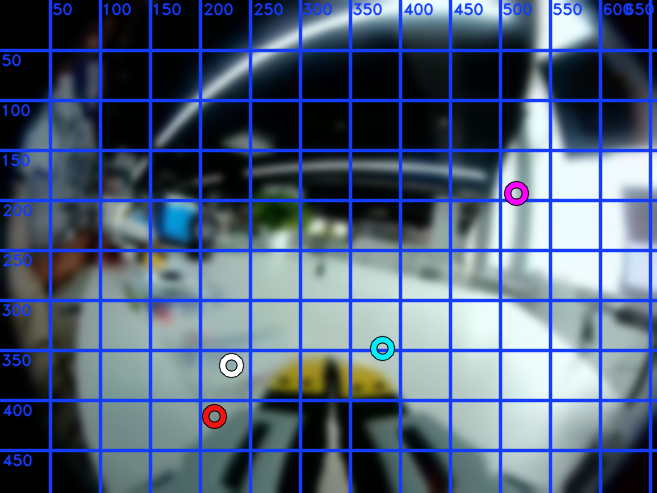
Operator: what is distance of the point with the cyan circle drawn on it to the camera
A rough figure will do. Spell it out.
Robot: two hundred forty-seven millimetres
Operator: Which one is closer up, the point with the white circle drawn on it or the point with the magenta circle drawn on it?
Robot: the point with the white circle drawn on it
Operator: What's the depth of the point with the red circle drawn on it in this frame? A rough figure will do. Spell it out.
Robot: ninety-three millimetres
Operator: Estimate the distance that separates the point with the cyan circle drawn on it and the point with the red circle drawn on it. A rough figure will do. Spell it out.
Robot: two hundred four millimetres
